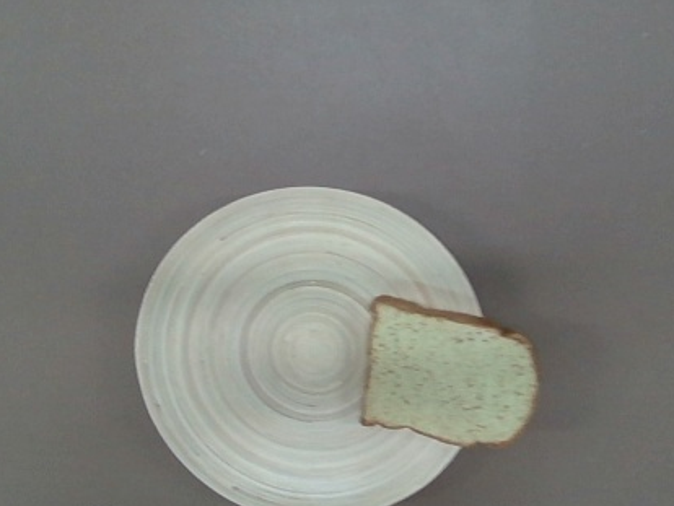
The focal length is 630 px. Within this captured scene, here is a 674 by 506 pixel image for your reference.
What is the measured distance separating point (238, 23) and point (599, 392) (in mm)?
450

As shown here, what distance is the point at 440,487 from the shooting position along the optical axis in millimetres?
591

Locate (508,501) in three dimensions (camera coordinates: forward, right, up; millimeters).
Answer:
(589, 165, -240)

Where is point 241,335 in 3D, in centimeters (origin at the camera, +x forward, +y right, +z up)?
(55.9, -8.4, -7.4)

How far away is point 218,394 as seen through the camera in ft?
1.849

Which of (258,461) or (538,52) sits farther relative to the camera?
(258,461)

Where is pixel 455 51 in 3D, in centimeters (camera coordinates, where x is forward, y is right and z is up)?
(51.7, 9.6, 16.3)

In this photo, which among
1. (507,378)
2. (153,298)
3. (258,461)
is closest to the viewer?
(507,378)

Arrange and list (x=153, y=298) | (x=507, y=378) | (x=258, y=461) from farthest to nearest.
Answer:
(x=258, y=461)
(x=153, y=298)
(x=507, y=378)

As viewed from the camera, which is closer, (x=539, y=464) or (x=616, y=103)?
(x=616, y=103)

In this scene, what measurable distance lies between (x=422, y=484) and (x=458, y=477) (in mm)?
59

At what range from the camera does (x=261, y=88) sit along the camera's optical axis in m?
0.530

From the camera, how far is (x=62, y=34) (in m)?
0.528

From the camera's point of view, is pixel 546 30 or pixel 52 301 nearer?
pixel 546 30

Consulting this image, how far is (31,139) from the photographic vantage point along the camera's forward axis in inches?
21.49

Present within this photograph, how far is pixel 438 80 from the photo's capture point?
522 mm

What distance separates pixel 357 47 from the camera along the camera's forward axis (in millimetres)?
520

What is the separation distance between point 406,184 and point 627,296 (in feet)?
0.720

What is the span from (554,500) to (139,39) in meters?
0.556

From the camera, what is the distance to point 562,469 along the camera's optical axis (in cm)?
58.0

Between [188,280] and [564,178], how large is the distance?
0.329 meters

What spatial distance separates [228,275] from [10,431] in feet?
0.896

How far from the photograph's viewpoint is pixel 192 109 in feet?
1.758
